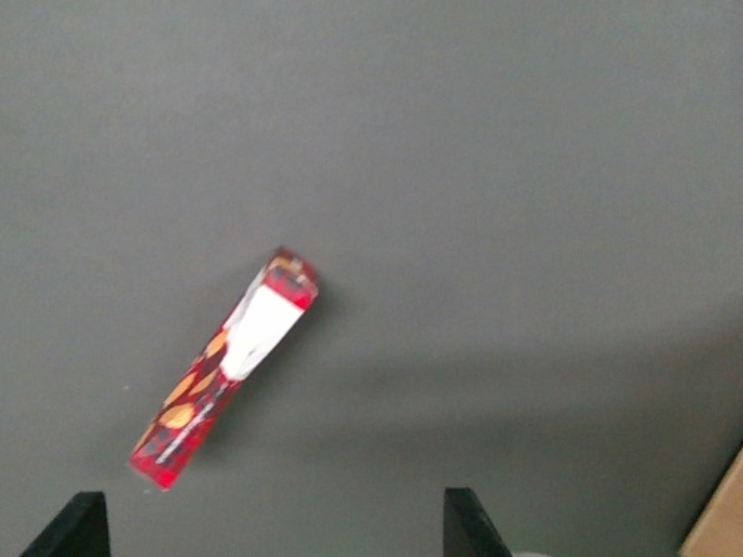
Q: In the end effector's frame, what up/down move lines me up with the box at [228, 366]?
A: down: 36 millimeters
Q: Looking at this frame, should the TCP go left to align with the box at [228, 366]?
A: yes
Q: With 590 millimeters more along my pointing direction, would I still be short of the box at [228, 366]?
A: no
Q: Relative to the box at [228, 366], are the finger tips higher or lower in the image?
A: lower
